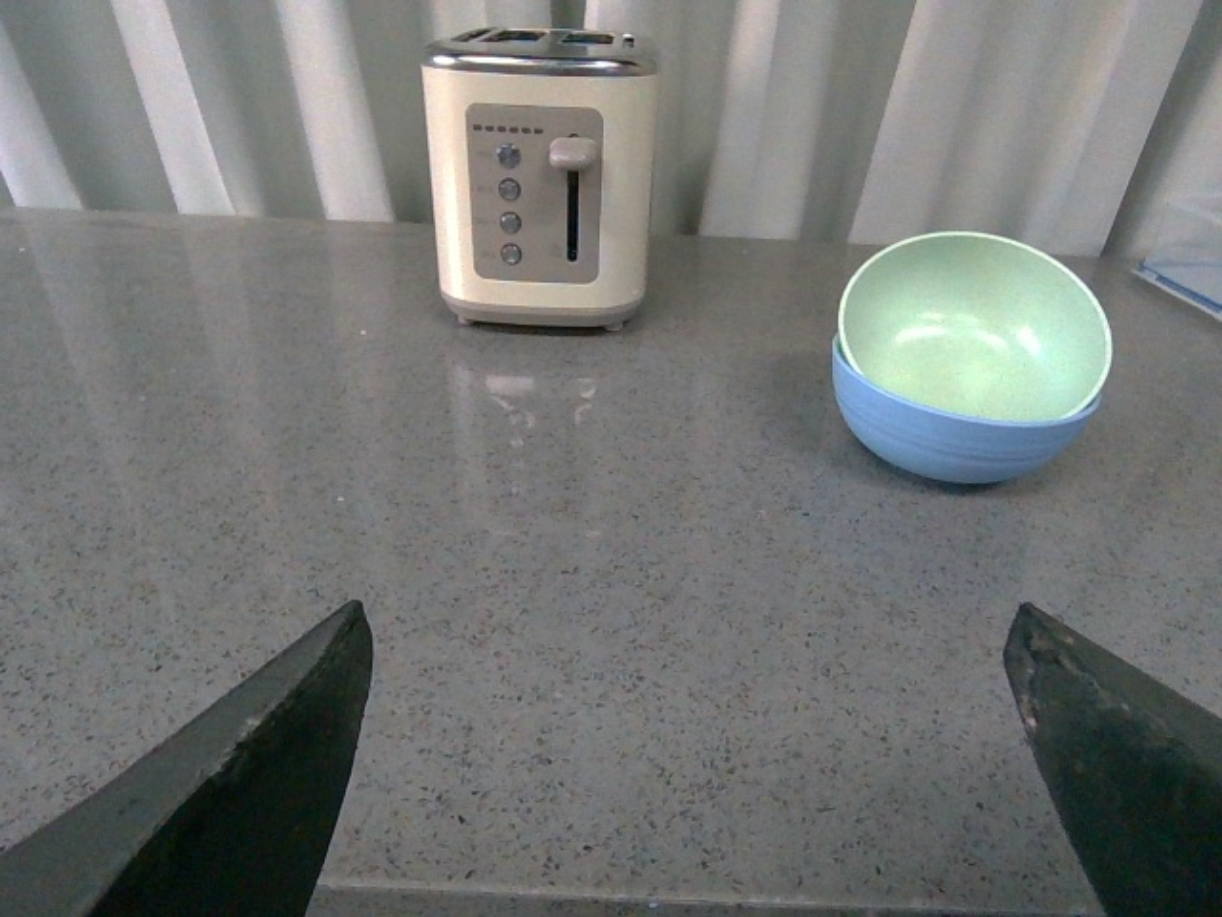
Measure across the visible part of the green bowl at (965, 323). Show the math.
Actual size ≈ 13.2 cm
Edges: (842, 295), (1110, 354)
Apparent size = √((1110 − 842)² + (354 − 295)²) = 274 px
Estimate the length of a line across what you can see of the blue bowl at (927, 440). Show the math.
Actual size ≈ 11.0 cm
Edges: (837, 397), (1062, 449)
Apparent size = √((1062 − 837)² + (449 − 397)²) = 231 px
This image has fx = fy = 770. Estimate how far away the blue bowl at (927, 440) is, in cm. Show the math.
Distance from the camera = focal length × actual size / apparent size = 770 × 11.0 / 231 = 36.7 cm
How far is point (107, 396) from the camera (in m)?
0.460
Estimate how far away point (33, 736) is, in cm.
25.1
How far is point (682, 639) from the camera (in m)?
0.301
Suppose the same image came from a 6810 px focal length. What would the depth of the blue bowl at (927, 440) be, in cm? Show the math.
Distance from the camera = focal length × actual size / apparent size = 6810 × 11.0 / 231 = 324.3 cm
